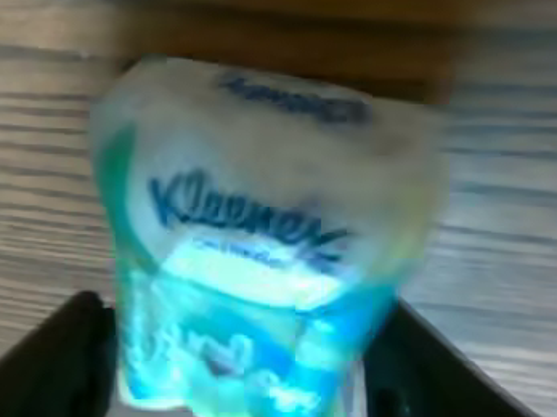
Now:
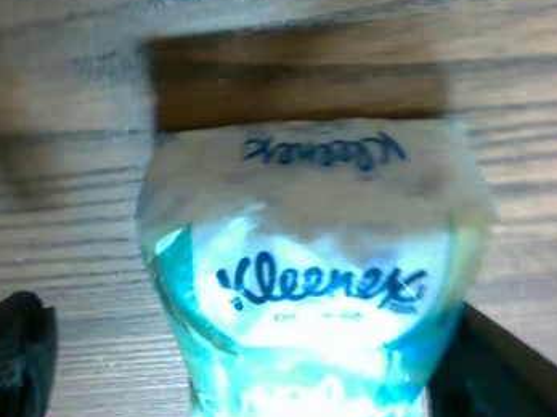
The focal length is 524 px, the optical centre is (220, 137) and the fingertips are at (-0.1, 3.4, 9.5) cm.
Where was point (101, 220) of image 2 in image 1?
[62, 151]
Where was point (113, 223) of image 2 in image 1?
[72, 156]
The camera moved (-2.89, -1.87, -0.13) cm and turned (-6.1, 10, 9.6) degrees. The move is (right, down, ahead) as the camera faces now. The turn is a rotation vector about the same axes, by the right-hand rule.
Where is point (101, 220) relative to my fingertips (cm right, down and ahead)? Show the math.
Same point in image 1: (62, 151)
Lens distortion: small
Corrected for the turn = (62, 151) rotated by (6.1, -10, -9.6) degrees = (-44, 130)
Parallax in x = -44 - 101 = -145 px
Pixels from centre = -44 - 220 = -264 px
Depth = (focal length * move right - pixels from centre * move ahead) / parallax = (524 * (-2.89) - (-264) * (-0.13)) / (-145) = (-1514.36 - 34.32) / (-145) = -1548.68 / (-145) = 10.7 cm
Right of the camera = (x - centre x) * depth / focal length = (101 - 220) * 10.7 / 524 = -2.4 cm
Down from the camera = (y - centre y) * depth / focal length = (220 - 137) * 10.7 / 524 = 1.7 cm
Offset = (right, down, depth) - fingertips = (-2.4, 1.7, 10.7) - (-0.1, 3.4, 9.5) = (-2.3, -1.7, 1.2) cm
Would the fingertips close on that exact spot? no
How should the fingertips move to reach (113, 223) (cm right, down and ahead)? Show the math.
Same point in image 1: (72, 156)
Lens distortion: small
Corrected for the turn = (72, 156) rotated by (6.1, -10, -9.6) degrees = (-32, 134)
Parallax in x = -32 - 113 = -145 px
Pixels from centre = -32 - 220 = -252 px
Depth = (focal length * move right - pixels from centre * move ahead) / parallax = (524 * (-2.89) - (-252) * (-0.13)) / (-145) = (-1514.36 - 32.76) / (-145) = -1547.12 / (-145) = 10.7 cm
Right of the camera = (x - centre x) * depth / focal length = (113 - 220) * 10.7 / 524 = -2.2 cm
Down from the camera = (y - centre y) * depth / focal length = (223 - 137) * 10.7 / 524 = 1.8 cm
Offset = (right, down, depth) - fingertips = (-2.2, 1.8, 10.7) - (-0.1, 3.4, 9.5) = (-2.1, -1.6, 1.2) cm
Would the fingertips close on that exact spot? no
